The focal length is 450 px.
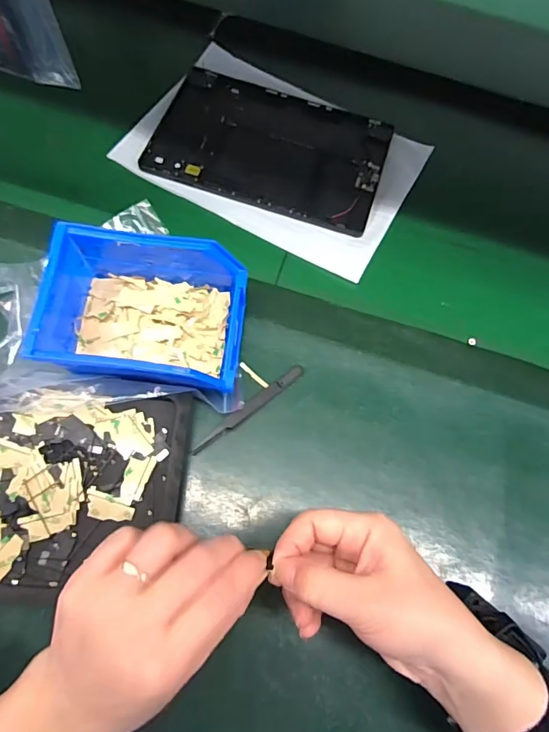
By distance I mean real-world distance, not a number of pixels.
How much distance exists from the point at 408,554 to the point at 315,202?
0.356m

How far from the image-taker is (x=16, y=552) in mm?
318

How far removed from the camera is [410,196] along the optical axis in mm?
476

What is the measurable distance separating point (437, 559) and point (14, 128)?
1.898ft

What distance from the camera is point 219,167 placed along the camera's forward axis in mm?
475

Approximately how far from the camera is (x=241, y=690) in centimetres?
31.1

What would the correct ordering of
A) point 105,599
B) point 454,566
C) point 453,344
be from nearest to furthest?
point 105,599 → point 454,566 → point 453,344

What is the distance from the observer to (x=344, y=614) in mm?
219

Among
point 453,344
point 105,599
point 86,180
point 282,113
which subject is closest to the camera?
point 105,599

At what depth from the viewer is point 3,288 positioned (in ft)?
1.086

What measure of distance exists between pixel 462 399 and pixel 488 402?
0.025 meters

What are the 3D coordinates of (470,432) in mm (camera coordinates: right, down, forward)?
(168, 57, 377)

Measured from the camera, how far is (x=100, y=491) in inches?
13.12

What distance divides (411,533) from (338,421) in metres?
0.104

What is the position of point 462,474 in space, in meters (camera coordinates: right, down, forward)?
(0.158, 0.090, 0.369)

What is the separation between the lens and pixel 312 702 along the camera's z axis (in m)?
0.303

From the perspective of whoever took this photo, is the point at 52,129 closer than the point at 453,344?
No

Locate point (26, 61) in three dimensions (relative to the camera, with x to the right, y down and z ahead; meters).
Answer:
(-0.145, -0.178, 0.268)

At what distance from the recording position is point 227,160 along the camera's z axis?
0.481 meters

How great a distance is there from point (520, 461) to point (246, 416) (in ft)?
0.762

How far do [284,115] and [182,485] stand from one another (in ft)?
1.377
